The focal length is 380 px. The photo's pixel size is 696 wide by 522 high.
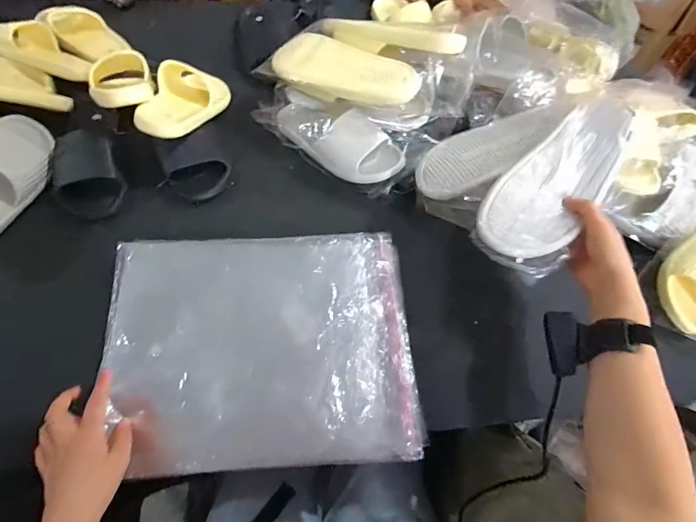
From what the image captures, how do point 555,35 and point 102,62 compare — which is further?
point 555,35

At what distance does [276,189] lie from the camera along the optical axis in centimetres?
65.3

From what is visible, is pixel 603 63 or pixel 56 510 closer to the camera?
pixel 56 510

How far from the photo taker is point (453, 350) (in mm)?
529

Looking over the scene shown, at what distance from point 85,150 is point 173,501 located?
96.4 centimetres

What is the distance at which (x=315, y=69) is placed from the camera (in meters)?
0.644

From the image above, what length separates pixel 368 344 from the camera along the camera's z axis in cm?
50.3

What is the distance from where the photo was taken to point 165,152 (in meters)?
0.606

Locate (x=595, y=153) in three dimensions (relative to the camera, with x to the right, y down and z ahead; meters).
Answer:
(0.317, -0.138, 0.485)

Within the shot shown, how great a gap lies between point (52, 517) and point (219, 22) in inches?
37.14

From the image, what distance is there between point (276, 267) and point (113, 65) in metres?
0.450

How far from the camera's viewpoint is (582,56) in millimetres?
772

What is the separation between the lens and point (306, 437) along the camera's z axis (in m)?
0.450

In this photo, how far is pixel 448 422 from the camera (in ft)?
1.585

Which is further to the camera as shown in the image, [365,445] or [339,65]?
[339,65]

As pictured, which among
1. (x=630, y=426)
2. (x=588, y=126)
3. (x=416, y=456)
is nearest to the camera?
(x=630, y=426)

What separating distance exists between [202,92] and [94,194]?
0.253 m

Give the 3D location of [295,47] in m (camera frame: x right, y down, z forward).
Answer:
(-0.090, -0.370, 0.655)

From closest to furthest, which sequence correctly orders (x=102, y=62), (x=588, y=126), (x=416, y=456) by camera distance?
1. (x=416, y=456)
2. (x=588, y=126)
3. (x=102, y=62)

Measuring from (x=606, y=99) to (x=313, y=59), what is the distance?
1.465 ft

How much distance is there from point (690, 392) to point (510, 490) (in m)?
0.334

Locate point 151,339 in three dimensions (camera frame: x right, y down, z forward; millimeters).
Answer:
(-255, 102, 491)

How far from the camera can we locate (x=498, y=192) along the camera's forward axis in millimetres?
471
